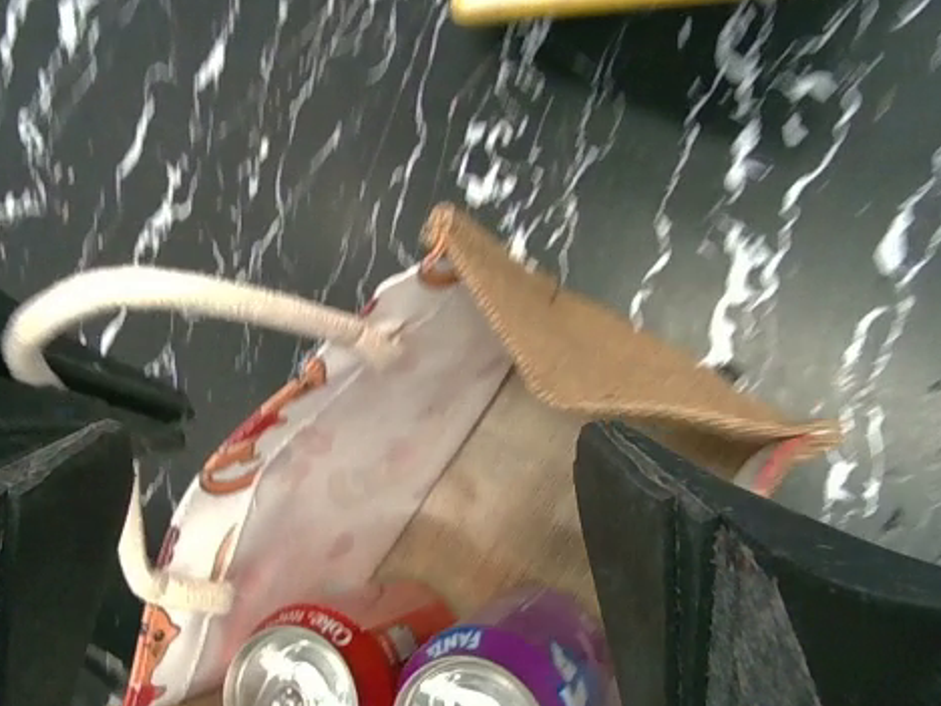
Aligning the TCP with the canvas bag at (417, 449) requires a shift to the right.
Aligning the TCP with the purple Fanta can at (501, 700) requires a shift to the right.
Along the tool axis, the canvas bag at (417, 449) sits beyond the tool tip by 106 millimeters.
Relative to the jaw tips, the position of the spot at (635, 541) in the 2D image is lower.
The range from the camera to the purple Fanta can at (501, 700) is 252 millimeters.
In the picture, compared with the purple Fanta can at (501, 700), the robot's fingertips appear higher.
